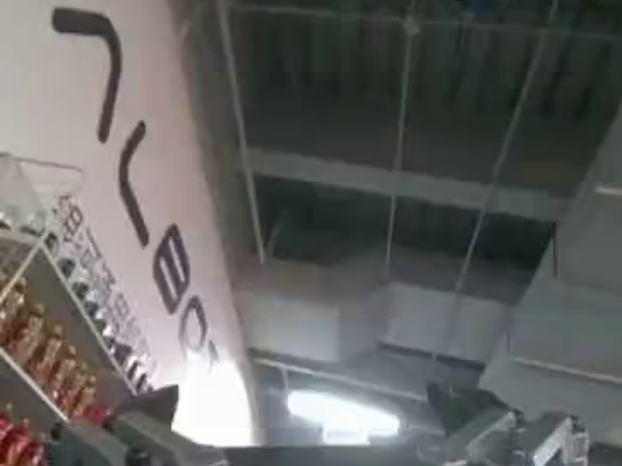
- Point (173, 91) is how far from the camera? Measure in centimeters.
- approx. 320.5 centimeters
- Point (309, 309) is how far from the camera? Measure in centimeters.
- approx. 494.1 centimeters
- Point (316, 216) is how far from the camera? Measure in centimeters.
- approx. 529.7 centimeters
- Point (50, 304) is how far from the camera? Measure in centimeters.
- approx. 190.1 centimeters
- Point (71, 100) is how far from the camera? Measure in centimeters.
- approx. 229.5 centimeters
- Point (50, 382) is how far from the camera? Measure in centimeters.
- approx. 193.9 centimeters
